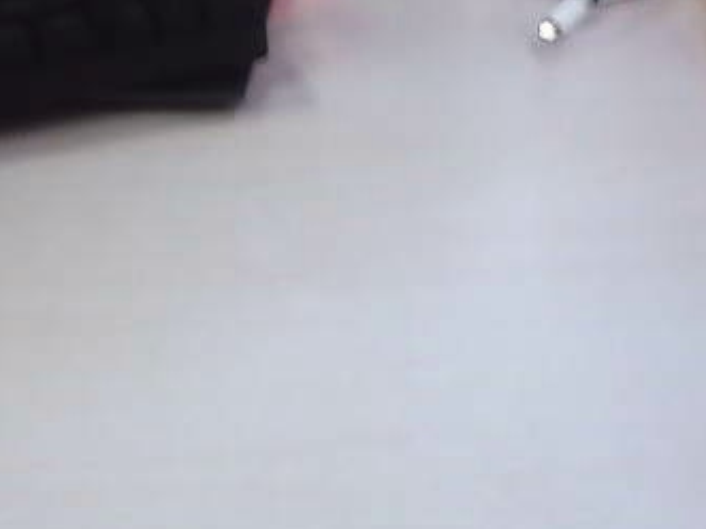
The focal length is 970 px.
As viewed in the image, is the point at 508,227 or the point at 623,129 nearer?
the point at 508,227

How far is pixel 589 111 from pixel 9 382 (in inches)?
10.28

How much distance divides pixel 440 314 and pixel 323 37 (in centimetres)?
20.3

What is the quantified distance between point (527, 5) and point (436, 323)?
251 millimetres

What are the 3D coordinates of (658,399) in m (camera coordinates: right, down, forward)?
(0.088, 0.039, 0.286)

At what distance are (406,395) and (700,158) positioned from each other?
0.178 m

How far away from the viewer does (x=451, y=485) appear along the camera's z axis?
0.849 feet

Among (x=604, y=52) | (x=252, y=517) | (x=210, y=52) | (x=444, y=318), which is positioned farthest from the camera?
(x=604, y=52)

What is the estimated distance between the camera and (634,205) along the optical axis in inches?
14.29

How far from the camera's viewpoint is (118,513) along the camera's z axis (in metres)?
0.247

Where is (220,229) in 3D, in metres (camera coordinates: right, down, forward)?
(-0.047, -0.013, 0.344)

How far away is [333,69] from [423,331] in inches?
7.03

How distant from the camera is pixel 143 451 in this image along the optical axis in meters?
0.264

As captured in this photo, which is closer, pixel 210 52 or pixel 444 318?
pixel 444 318

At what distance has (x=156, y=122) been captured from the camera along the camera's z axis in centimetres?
40.0

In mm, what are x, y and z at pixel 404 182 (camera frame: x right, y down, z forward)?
(19, -31, 370)

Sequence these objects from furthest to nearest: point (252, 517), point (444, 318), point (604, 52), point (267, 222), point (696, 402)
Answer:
1. point (604, 52)
2. point (267, 222)
3. point (444, 318)
4. point (696, 402)
5. point (252, 517)

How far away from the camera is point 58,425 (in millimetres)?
269

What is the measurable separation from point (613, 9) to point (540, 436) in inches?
11.62

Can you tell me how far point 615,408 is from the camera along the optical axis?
28.3 centimetres

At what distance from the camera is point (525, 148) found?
1.287 ft

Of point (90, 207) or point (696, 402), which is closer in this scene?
point (696, 402)

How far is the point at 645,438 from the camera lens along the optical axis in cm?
27.4
